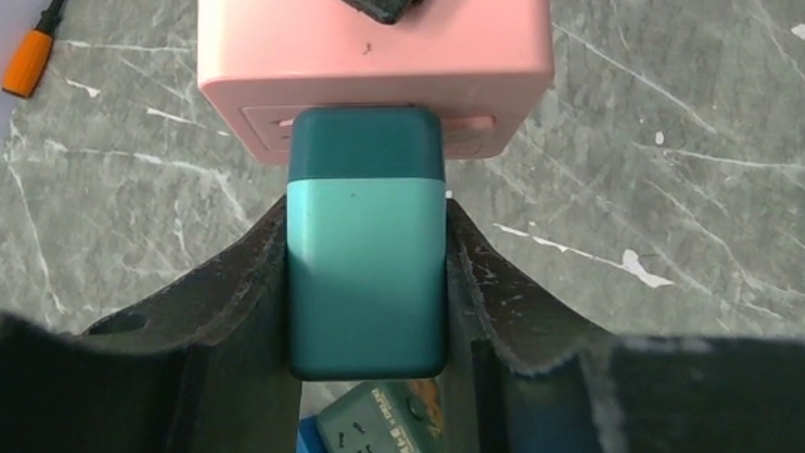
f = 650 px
- Toward the pink cube-shaped socket block at (295, 54), does the teal plug need to move up or down in the image?
= up
- Is the teal plug small enough across to fit between gripper fingers set to 5 cm?
= yes
